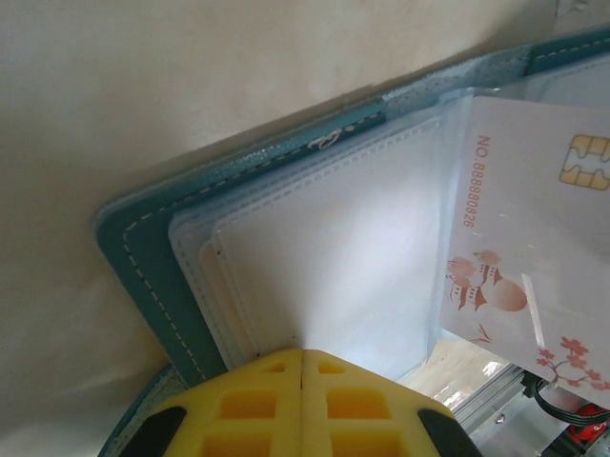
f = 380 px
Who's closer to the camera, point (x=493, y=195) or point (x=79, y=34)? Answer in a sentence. Point (x=79, y=34) is nearer the lens.
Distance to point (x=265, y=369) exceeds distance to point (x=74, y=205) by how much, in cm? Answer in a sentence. Depth difference is 2.4 cm.
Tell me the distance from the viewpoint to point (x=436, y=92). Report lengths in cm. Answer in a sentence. The camera is 8.1 cm from point (x=436, y=92).
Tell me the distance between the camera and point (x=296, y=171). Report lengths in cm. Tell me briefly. Close to 7.0 cm.
